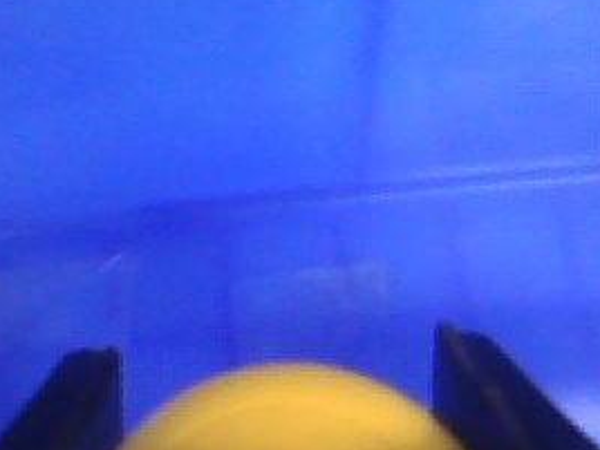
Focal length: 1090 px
How far off is the point at (x=92, y=182) from the point at (x=216, y=307), in m?
approx. 0.033 m

Say the depth of the point at (x=473, y=83). Use m.
approx. 0.165 m

what is distance of the point at (x=81, y=404) to the camera
Use m.
approx. 0.100 m

What's the 3D distance the point at (x=444, y=220) to the point at (x=81, y=404), in m?
approx. 0.114 m

Tell me the distance from the viewpoint to the point at (x=92, y=182). Use m.
approx. 0.185 m

The point at (x=216, y=307) — depth, in m?
approx. 0.199 m

Estimate how far from the lens the point at (x=99, y=312) is. Use m.
approx. 0.199 m

please estimate depth for the point at (x=444, y=220)
Use m.
approx. 0.203 m

